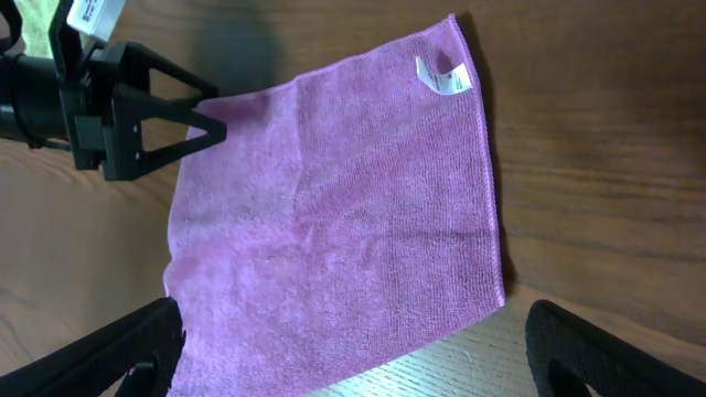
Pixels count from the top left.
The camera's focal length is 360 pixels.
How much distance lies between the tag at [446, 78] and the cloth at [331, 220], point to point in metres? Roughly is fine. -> approximately 0.12 metres
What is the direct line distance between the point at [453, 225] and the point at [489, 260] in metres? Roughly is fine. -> approximately 0.03 metres
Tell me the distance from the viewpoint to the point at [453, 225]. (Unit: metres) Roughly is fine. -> approximately 0.21 metres
